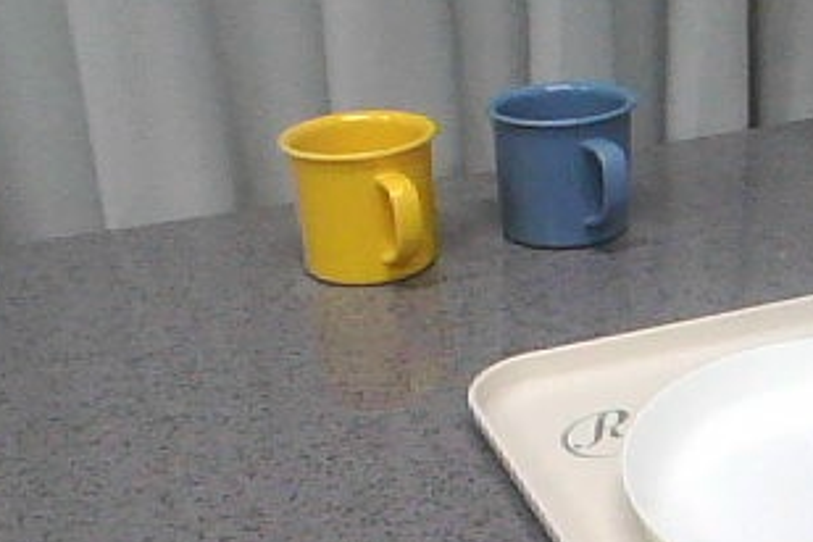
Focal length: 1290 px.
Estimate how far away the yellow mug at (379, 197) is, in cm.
63.5
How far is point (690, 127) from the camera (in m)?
0.81
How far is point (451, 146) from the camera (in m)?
0.78
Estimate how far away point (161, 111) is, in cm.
71.7
